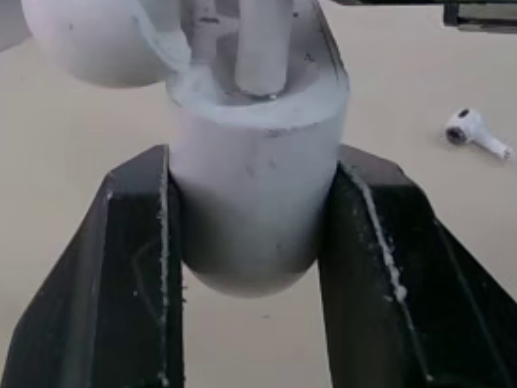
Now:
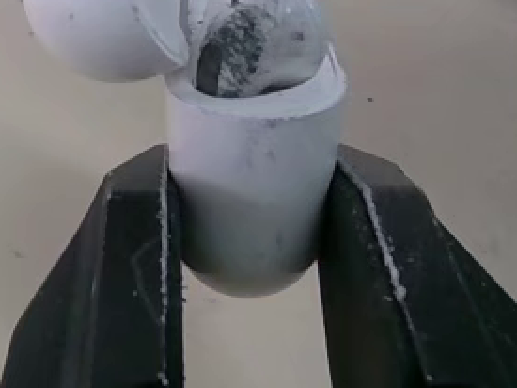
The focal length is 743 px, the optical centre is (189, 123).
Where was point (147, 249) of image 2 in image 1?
on the gripper
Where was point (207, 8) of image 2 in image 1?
moved
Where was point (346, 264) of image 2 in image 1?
on the gripper
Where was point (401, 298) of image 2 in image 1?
on the gripper
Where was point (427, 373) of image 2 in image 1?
on the gripper
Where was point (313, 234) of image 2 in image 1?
on the gripper
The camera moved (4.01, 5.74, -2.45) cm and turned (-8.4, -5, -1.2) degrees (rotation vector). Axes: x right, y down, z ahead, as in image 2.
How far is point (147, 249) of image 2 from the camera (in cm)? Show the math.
Same point in image 1: it moves with the camera, so can't triangulate
Estimated depth ~ 7.1 cm
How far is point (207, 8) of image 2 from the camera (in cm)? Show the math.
Same point in image 1: it moved, so can't triangulate
Estimated depth ~ 8.1 cm
